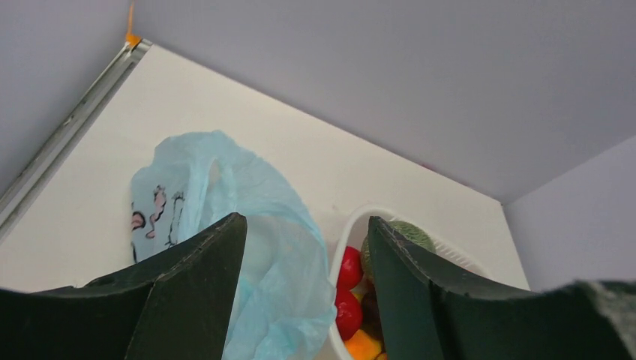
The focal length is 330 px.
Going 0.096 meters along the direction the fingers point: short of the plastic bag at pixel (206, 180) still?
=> Yes.
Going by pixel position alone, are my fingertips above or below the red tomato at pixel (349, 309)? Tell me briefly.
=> The fingertips appear above the red tomato at pixel (349, 309) in the photo.
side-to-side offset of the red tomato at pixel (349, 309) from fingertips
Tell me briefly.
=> Approximately 0.05 meters right.
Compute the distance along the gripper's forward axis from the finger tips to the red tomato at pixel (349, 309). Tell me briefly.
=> Something like 0.08 meters.
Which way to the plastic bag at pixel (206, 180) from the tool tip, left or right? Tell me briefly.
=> The plastic bag at pixel (206, 180)? left.
